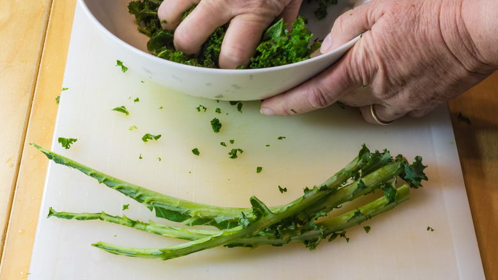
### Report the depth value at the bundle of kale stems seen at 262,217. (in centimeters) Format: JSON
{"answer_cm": 41.8}

